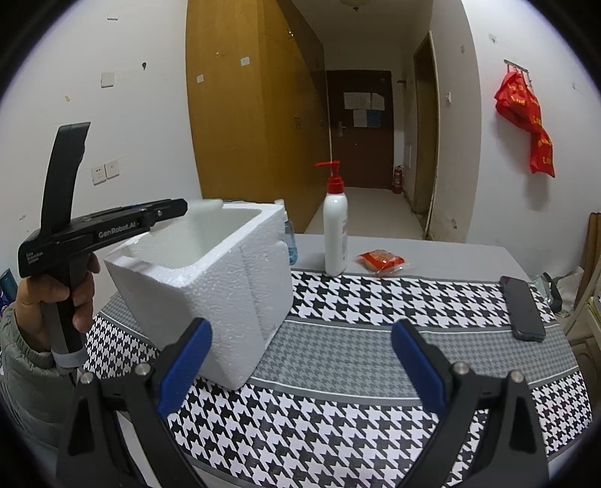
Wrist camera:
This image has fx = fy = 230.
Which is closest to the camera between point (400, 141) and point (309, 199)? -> Point (309, 199).
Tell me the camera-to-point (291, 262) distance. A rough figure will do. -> Approximately 0.5 meters.
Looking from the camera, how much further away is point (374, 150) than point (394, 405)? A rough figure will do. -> Approximately 3.2 meters.
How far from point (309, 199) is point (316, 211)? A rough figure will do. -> Approximately 0.4 meters.
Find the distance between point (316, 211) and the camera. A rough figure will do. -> Approximately 2.9 meters.
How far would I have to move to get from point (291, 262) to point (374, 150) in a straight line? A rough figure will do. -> Approximately 3.6 meters.
